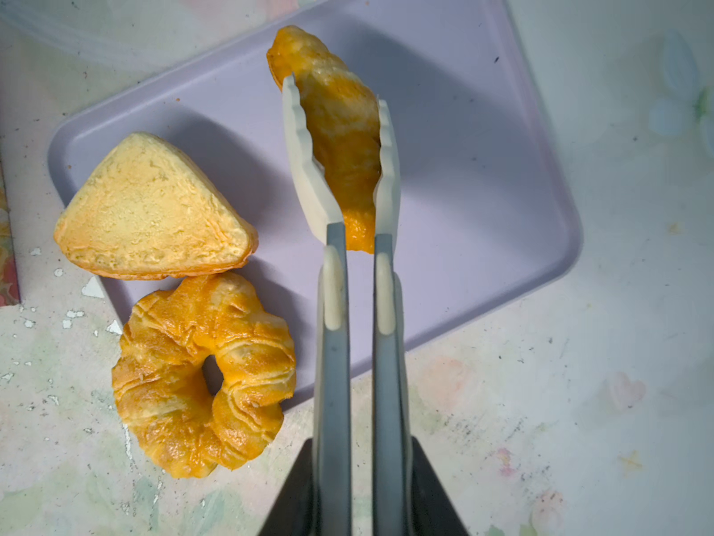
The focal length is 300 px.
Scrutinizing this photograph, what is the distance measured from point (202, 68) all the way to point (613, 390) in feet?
1.465

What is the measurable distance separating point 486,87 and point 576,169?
10.4 centimetres

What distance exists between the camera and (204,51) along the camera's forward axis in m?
0.251

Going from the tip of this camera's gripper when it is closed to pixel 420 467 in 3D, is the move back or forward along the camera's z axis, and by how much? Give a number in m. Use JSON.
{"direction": "back", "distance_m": 0.024}

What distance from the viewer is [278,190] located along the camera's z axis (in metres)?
0.253

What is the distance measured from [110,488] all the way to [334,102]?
0.347 meters

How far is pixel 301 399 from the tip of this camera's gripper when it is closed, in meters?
0.177

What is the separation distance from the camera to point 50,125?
24.7 centimetres

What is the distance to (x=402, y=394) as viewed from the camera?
0.071 m

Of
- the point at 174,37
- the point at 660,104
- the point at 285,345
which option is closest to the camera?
the point at 285,345

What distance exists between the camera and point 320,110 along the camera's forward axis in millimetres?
145

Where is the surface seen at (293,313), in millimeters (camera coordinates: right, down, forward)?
(-54, 37, 258)

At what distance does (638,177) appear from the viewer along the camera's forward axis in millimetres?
274

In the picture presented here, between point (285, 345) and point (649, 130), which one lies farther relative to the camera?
point (649, 130)

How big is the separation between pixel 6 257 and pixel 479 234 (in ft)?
1.284

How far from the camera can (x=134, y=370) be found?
0.693 feet

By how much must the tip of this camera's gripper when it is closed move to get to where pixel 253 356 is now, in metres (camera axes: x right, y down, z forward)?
(-0.073, 0.006, 0.122)

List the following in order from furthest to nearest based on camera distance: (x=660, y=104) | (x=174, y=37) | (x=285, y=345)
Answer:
(x=660, y=104) > (x=174, y=37) > (x=285, y=345)

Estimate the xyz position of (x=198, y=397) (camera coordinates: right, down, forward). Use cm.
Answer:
(-12.1, 9.4, 22.7)

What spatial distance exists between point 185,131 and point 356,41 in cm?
15.5

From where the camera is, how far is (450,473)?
0.272 m

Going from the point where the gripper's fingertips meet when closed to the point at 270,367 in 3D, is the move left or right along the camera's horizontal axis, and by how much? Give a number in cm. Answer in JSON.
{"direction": "left", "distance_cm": 6.2}

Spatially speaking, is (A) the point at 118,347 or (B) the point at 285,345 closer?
(B) the point at 285,345

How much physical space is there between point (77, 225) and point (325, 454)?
0.812 feet

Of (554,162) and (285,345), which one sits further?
(554,162)

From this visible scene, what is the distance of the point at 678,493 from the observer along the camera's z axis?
0.936ft

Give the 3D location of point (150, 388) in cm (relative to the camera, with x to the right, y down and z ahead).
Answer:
(-14.6, 8.0, 20.9)
